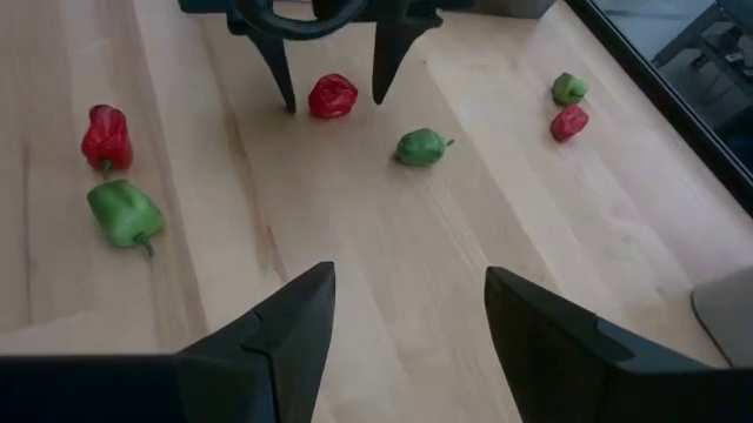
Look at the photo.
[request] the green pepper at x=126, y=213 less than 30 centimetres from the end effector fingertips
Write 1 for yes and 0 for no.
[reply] 1
